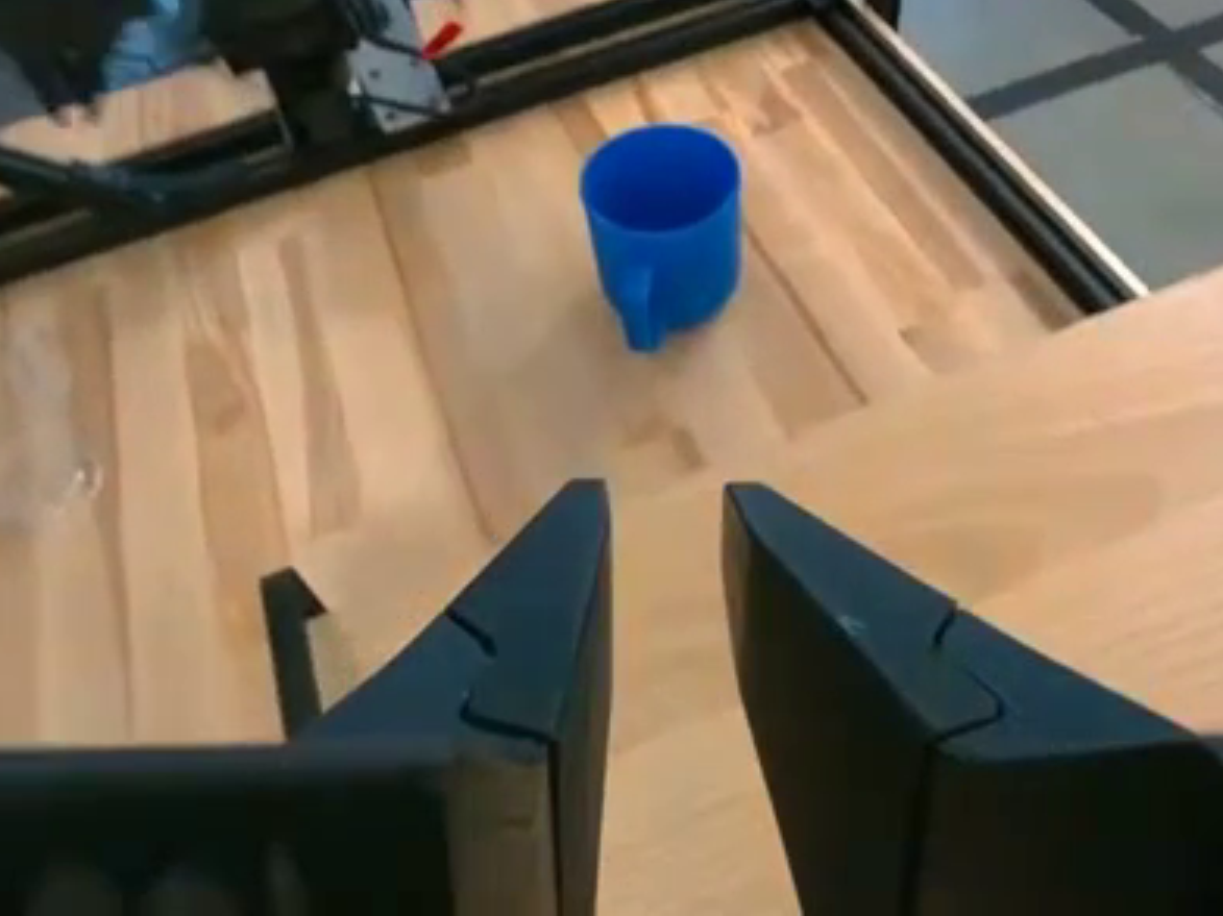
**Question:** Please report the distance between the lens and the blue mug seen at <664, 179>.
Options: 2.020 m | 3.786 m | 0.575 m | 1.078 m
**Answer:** 0.575 m

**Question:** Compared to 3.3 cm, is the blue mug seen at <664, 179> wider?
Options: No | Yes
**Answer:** Yes

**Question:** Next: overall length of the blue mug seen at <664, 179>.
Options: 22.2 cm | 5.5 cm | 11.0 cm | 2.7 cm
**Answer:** 11.0 cm

